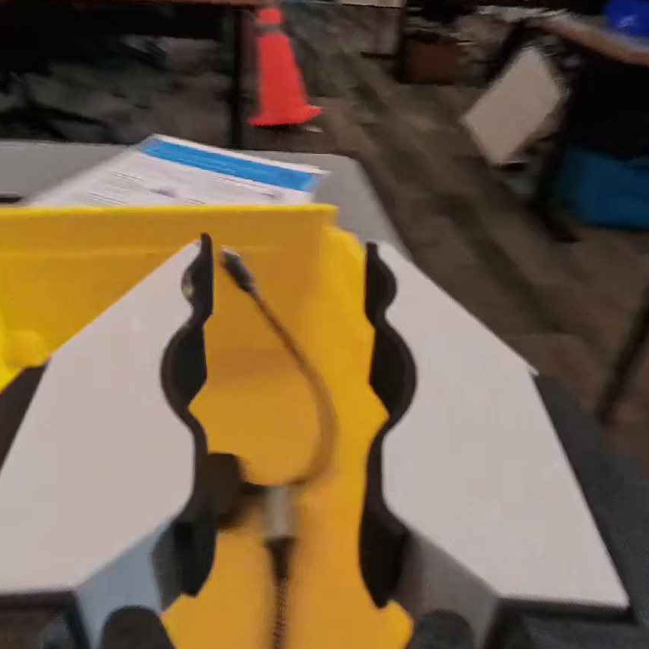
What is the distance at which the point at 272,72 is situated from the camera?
9.855ft

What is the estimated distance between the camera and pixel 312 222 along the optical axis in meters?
0.361

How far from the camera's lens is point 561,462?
0.264 feet

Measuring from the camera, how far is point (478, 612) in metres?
0.067

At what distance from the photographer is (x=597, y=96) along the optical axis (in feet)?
7.422

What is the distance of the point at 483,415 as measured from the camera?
87mm

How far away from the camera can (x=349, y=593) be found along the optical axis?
0.273 m

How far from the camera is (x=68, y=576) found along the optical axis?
64 millimetres
